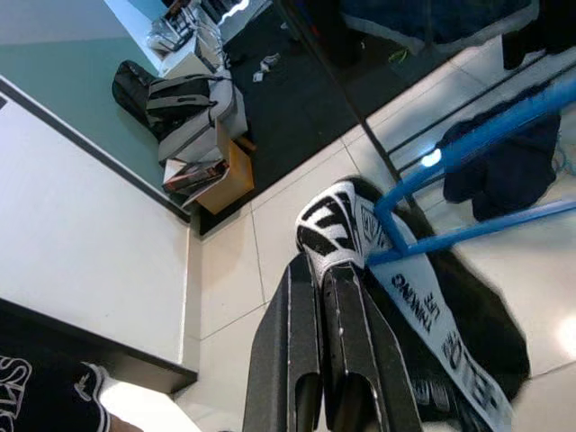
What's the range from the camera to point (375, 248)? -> ~12.8 cm
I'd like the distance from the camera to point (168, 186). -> ~151.4 cm
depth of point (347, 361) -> ~6.7 cm
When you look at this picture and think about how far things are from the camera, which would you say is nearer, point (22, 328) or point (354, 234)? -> point (354, 234)
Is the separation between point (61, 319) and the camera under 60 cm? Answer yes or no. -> no
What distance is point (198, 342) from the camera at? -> ~129.4 cm
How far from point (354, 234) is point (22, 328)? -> ~108.4 cm
